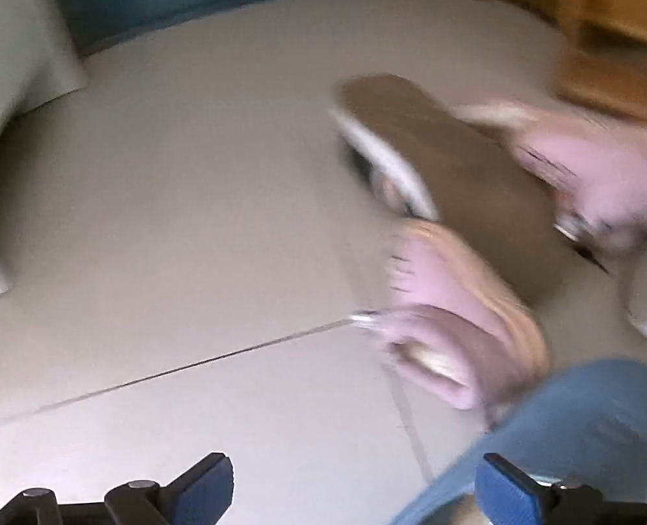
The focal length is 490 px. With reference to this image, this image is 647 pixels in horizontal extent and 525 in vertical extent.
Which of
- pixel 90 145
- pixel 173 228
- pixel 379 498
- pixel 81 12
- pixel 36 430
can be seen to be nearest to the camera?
pixel 379 498

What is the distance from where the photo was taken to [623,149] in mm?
316

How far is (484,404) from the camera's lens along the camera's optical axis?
30.8 cm

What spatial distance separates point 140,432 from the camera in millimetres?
342

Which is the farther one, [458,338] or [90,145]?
[90,145]

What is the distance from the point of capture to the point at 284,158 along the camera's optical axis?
0.56 meters

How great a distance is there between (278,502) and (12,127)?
932 mm

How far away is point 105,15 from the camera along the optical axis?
993 mm

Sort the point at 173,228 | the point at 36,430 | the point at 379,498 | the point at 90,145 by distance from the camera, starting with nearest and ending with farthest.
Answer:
the point at 379,498, the point at 36,430, the point at 173,228, the point at 90,145

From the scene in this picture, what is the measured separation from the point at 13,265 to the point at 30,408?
0.735 feet

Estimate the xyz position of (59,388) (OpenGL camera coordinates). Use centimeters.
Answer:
(-24.3, -10.4, -38.1)

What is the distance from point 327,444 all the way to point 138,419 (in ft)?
0.51

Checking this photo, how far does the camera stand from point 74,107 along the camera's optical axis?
798 millimetres

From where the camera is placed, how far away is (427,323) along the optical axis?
306mm

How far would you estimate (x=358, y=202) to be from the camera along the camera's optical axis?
1.592 feet

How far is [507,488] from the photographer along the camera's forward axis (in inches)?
4.04

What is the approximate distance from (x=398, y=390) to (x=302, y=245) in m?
0.17

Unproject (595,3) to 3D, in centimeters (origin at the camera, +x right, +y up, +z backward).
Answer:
(36.2, 38.1, -52.0)

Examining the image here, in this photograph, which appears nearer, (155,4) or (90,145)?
(90,145)

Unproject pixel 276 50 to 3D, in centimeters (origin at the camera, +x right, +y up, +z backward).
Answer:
(-8.7, 38.3, -80.0)

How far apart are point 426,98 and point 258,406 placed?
1.066 feet

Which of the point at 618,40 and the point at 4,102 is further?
the point at 618,40

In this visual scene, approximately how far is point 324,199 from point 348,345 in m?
0.18
